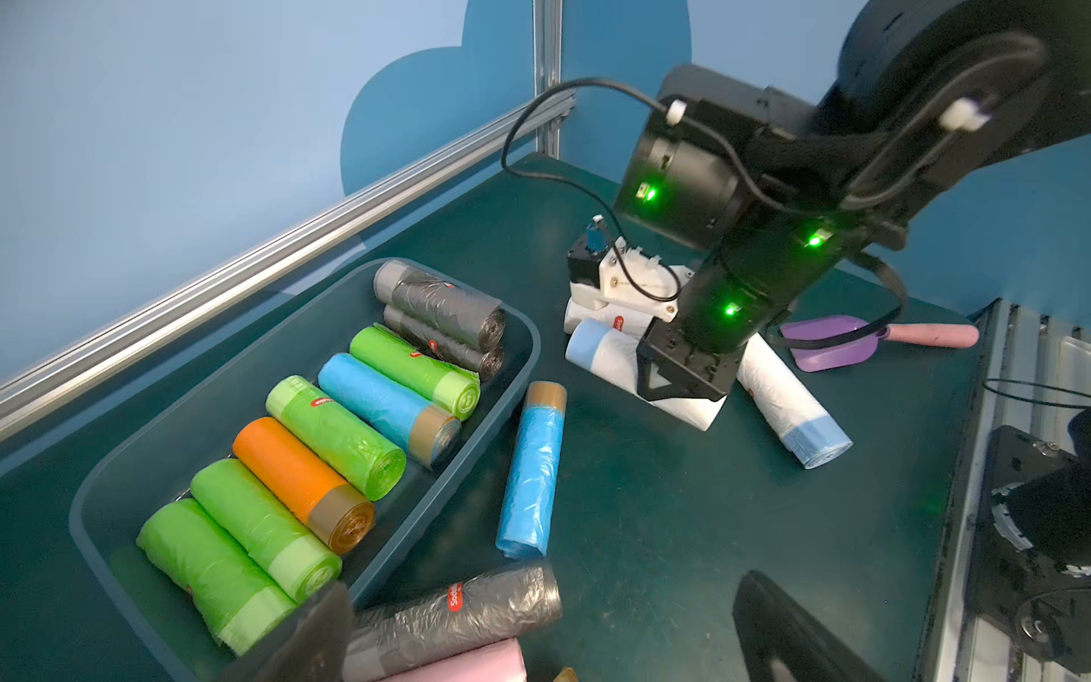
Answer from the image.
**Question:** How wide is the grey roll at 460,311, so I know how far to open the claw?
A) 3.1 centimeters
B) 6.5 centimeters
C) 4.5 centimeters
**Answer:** C

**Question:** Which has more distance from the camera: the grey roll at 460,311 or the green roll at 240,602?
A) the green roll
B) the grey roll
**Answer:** B

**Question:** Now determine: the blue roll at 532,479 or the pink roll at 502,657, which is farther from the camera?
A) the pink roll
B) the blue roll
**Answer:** B

